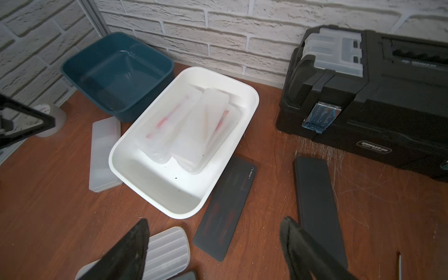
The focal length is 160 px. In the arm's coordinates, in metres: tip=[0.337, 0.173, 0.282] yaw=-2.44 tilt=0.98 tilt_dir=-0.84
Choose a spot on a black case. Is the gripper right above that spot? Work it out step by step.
Black case: pixel (227, 208)
Going straight down, the gripper lands at: (221, 231)
Gap right in the picture ~ 0.013 m
Gap up in the picture ~ 0.040 m
Picture right, in the arm's axes = (cos(yaw), sin(yaw)) = (cos(-2.44), sin(-2.44)) = (-0.764, -0.645)
Picture up, in the arm's axes = (-sin(yaw), cos(yaw)) = (0.645, -0.764)
Move = gap right * picture right + gap up * picture up = 0.013 * (-0.764, -0.645) + 0.040 * (0.645, -0.764) = (0.016, -0.039) m
Goal = tip + move = (0.337, 0.173) + (0.016, -0.039) = (0.353, 0.134) m
Length of the move = sqrt(0.016**2 + (-0.039)**2) = 0.042 m
Lined up (within 0.02 m)? 0.042 >= 0.02, so no
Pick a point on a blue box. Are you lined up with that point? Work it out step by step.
Blue box: pixel (121, 113)
Going straight down, the gripper lands at: (221, 231)
Gap right in the picture ~ -0.270 m
Gap up in the picture ~ 0.260 m
Picture right, in the arm's axes = (cos(yaw), sin(yaw)) = (cos(-2.44), sin(-2.44)) = (-0.764, -0.645)
Picture up, in the arm's axes = (-sin(yaw), cos(yaw)) = (0.645, -0.764)
Move = gap right * picture right + gap up * picture up = -0.270 * (-0.764, -0.645) + 0.260 * (0.645, -0.764) = (0.374, -0.024) m
Goal = tip + move = (0.337, 0.173) + (0.374, -0.024) = (0.711, 0.149) m
Length of the move = sqrt(0.374**2 + (-0.024)**2) = 0.375 m
Lined up (within 0.02 m)? 0.375 >= 0.02, so no
